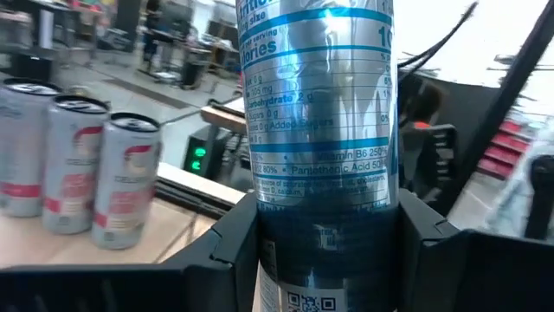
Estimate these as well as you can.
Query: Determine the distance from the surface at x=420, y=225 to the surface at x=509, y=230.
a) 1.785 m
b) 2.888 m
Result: b) 2.888 m
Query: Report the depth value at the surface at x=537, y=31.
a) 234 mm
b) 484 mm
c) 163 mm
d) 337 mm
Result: b) 484 mm
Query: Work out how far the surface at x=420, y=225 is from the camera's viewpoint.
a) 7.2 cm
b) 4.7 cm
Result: a) 7.2 cm
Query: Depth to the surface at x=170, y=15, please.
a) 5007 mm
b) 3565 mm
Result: a) 5007 mm
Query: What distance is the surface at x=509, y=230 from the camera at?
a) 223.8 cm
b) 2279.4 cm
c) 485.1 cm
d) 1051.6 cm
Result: a) 223.8 cm
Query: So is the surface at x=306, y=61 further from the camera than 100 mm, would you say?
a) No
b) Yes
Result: a) No
